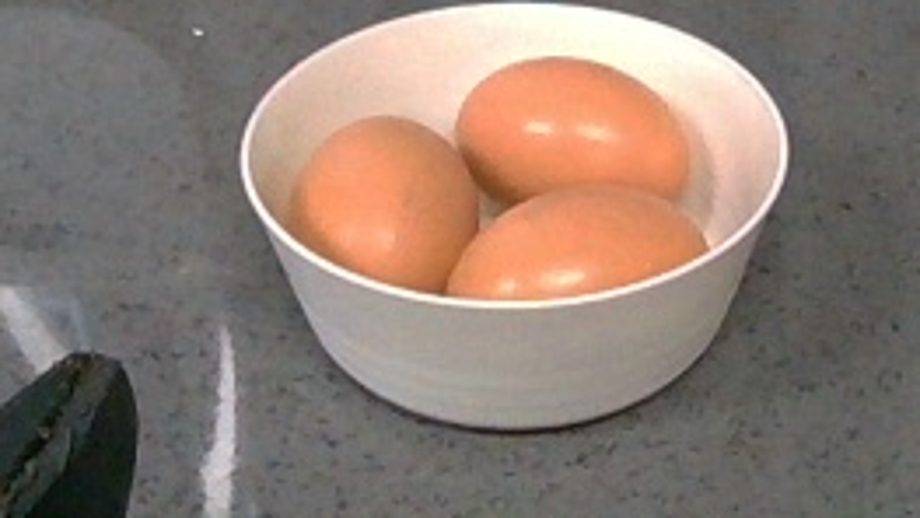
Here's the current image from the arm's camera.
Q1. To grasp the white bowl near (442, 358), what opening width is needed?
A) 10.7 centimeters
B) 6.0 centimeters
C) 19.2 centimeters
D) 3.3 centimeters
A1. A

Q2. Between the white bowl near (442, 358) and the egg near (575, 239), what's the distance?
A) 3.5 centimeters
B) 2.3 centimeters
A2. A

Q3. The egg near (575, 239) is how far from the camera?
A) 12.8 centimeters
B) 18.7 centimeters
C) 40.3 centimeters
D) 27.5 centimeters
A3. D

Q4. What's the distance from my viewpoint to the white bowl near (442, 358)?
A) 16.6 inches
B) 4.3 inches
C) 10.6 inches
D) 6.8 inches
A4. C

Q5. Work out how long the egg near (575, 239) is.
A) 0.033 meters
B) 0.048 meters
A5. B

